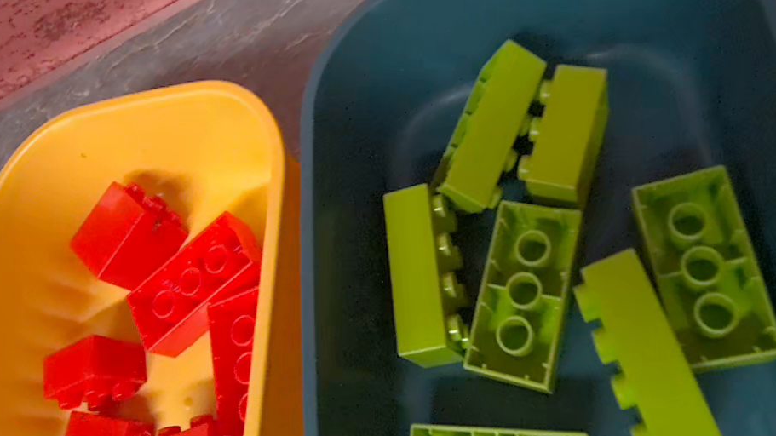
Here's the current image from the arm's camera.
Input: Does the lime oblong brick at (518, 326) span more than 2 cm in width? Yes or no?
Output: Yes
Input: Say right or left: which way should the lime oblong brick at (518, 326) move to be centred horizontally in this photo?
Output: Left
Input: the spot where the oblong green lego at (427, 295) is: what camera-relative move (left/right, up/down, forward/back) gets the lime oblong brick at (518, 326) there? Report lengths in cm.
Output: Left 3.5 cm; up 1.1 cm; back 0.0 cm
